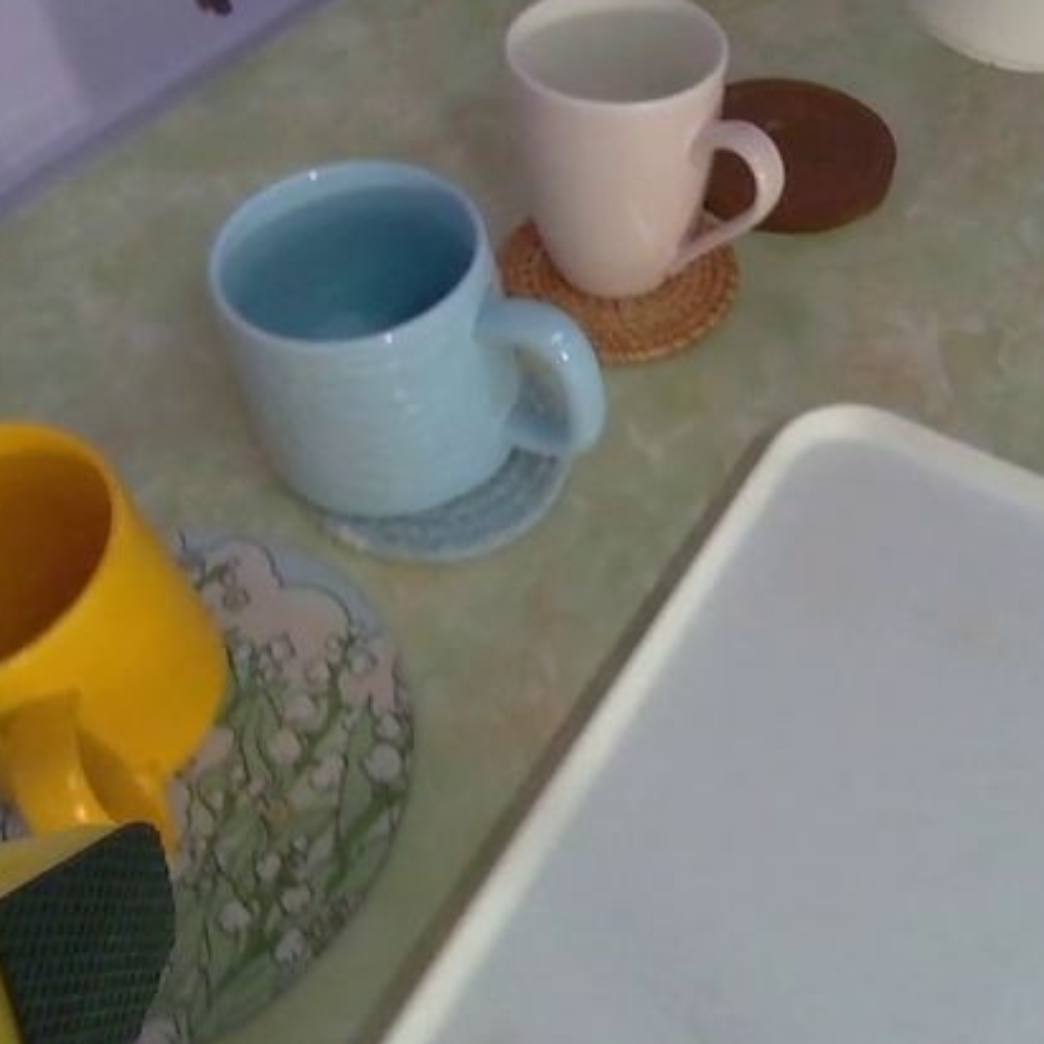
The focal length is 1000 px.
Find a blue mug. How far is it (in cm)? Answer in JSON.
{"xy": [374, 402], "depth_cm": 31.7}
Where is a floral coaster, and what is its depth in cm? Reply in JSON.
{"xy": [290, 796], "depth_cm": 31.2}
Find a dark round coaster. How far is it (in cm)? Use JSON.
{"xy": [839, 148], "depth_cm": 48.8}
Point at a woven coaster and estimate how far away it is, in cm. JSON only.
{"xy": [651, 326], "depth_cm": 42.4}
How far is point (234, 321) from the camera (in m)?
0.306
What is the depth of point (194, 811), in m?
0.309
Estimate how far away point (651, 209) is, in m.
0.381
